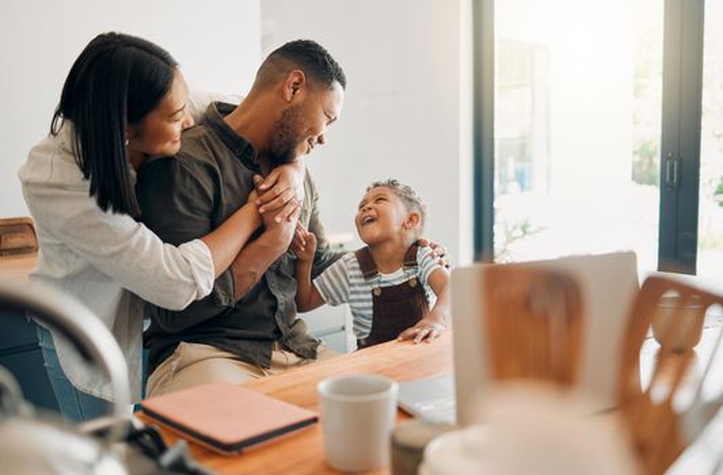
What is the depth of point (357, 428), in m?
0.71
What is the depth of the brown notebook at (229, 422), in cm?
83.3
